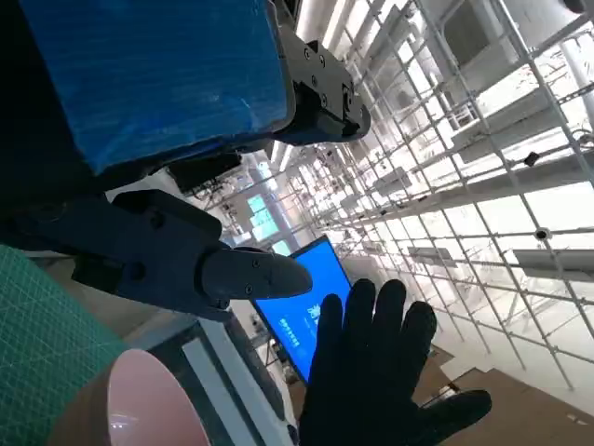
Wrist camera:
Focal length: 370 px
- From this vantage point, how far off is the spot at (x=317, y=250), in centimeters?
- 128.7 centimeters
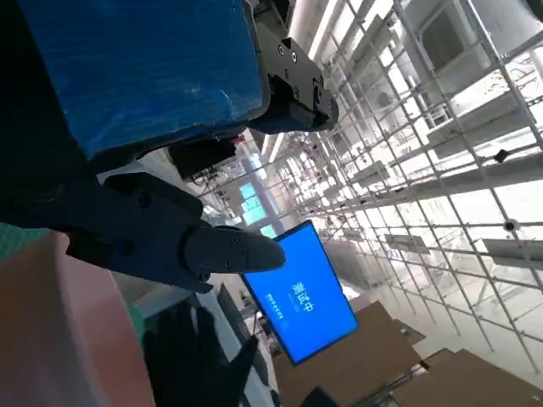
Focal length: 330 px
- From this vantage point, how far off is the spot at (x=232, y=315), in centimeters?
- 121.7 centimeters
